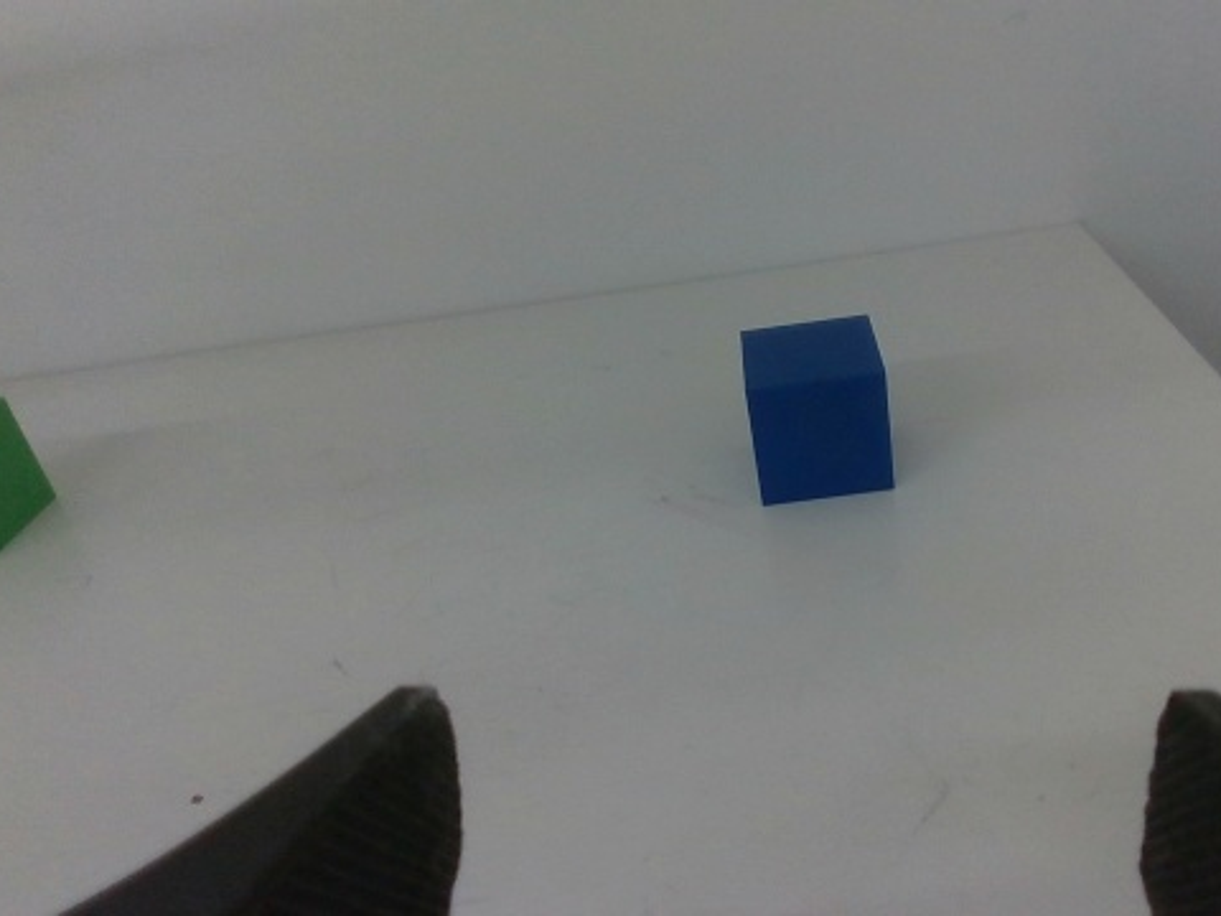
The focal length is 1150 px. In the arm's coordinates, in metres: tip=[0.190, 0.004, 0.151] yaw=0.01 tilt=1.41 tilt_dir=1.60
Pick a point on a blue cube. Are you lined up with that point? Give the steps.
Blue cube: pixel (817, 405)
Where the gripper would land if it went straight down: below the picture
Offset right in the picture ≈ 0.006 m
Offset up in the picture ≈ 0.280 m
Picture right, in the arm's axes = (cos(yaw), sin(yaw)) = (cos(0.01), sin(0.01)) = (1.000, 0.010)
Picture up, in the arm's axes = (-sin(yaw), cos(yaw)) = (-0.010, 1.000)
Move = offset right × picture right + offset up × picture up = 0.006 × (1.000, 0.010) + 0.280 × (-0.010, 1.000) = (0.003, 0.280) m
Target = tip + move = (0.190, 0.004) + (0.003, 0.280) = (0.193, 0.284) m
Distance to move = √(0.003² + 0.280²) = 0.280 m
Lined up (within 0.02 m)? 0.280 ≥ 0.02, so no
